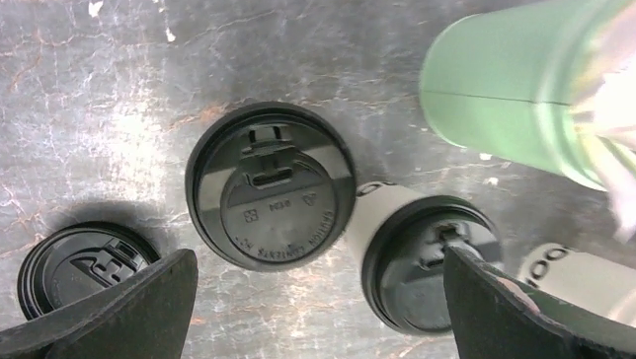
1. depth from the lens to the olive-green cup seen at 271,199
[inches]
Roughly 8.4 in
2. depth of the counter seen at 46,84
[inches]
Roughly 11.2 in
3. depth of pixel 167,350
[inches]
Roughly 4.6 in
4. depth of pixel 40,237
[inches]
Roughly 12.0 in
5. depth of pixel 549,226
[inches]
Roughly 15.9 in
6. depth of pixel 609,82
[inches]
Roughly 5.6 in
